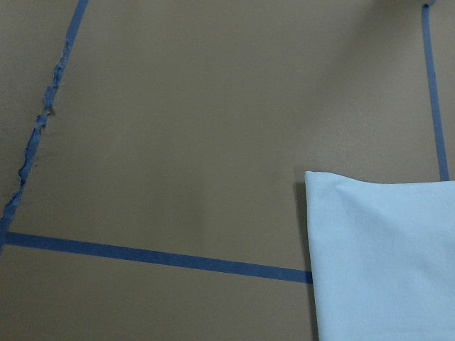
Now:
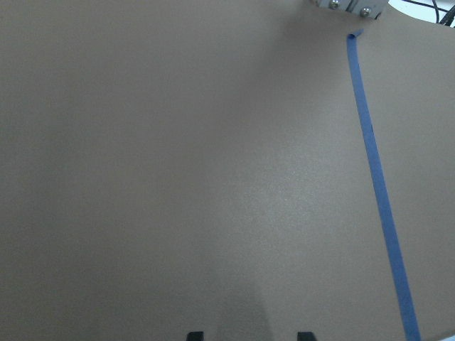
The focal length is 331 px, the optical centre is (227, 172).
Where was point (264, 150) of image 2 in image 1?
[361, 87]
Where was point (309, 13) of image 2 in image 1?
out of view
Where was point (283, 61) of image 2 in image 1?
[374, 26]
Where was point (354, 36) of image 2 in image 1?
[427, 6]
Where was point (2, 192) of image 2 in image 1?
[221, 105]
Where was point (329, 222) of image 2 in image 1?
[401, 132]
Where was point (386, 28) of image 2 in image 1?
out of view
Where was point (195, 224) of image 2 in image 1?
[322, 128]
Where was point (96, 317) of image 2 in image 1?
[276, 169]
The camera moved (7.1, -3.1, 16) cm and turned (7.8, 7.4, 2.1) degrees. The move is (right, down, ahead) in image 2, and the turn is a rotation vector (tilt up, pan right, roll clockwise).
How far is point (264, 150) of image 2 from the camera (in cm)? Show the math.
Same point in image 1: (361, 87)
Lens distortion: small
Corrected for the turn = (361, 87) rotated by (-7.8, -7.4, -2.1) degrees = (309, 132)
Parallax in x = 309 - 264 = 45 px
Pixels from centre = 309 - 227 = 82 px
Depth = (focal length · move right - pixels from centre · move ahead) / parallax = (331 · 7.1 - 82 · 16) / 45 = (2350.1 - 1312) / 45 = 1038.1 / 45 = 23.1 cm
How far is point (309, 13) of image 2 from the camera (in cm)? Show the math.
Same point in image 1: out of view, so can't triangulate
Depth ≈ 31.8 cm
